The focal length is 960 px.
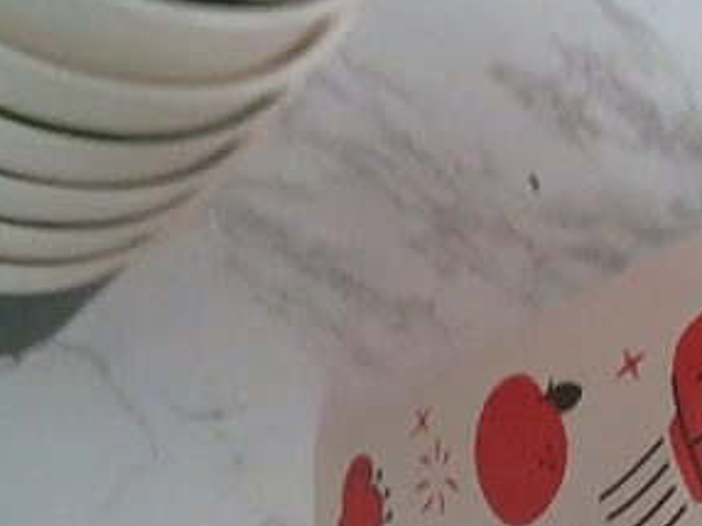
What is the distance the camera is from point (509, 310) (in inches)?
15.42

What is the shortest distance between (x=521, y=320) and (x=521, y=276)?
0.021 meters

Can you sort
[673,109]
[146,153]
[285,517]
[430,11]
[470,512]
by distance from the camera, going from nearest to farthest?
[146,153], [470,512], [285,517], [430,11], [673,109]

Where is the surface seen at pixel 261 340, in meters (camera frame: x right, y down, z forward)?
(-0.029, 0.027, 0.336)

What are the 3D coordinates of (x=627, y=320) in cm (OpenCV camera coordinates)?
(5.9, 1.2, 19.8)

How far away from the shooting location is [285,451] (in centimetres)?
32.3

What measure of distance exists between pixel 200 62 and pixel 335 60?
267mm

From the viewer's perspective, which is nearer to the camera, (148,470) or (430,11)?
(148,470)

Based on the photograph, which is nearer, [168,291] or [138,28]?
[138,28]

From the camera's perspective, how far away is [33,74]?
139mm

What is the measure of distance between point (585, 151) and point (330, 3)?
0.334 m

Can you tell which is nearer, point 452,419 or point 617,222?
point 452,419

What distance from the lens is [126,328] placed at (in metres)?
0.317

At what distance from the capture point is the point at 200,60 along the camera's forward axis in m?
0.141

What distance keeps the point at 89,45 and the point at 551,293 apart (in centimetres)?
30.0

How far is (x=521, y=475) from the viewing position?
0.224m

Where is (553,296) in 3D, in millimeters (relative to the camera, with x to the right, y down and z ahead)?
(87, 14, 405)

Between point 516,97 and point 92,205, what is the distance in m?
0.302

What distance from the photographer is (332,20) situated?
157mm

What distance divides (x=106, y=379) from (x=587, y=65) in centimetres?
29.3

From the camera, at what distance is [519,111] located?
0.441 meters

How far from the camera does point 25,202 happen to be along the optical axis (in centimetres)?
17.3

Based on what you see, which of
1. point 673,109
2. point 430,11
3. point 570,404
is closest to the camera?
point 570,404
